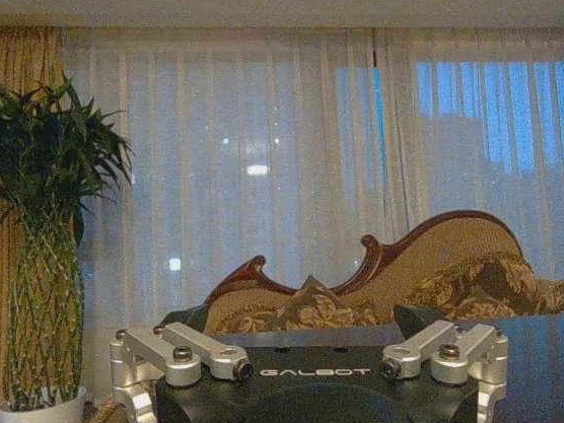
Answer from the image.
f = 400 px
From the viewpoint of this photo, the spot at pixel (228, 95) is 268 centimeters away.
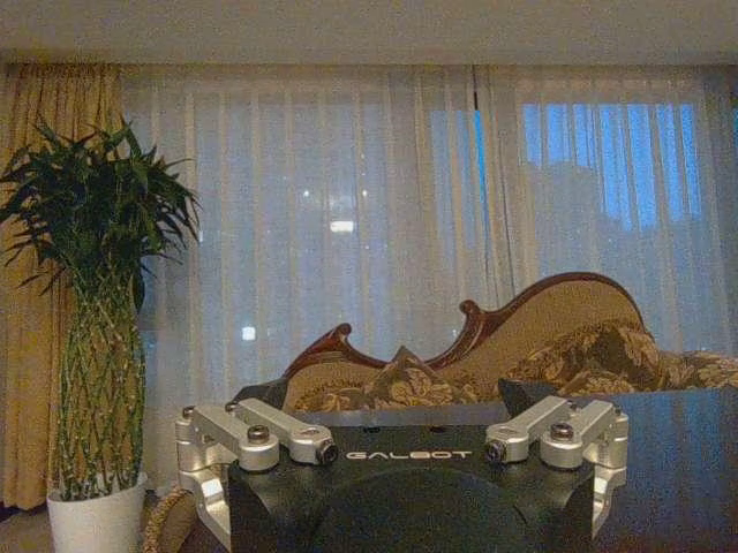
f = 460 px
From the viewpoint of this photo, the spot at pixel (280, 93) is 266 centimeters away.
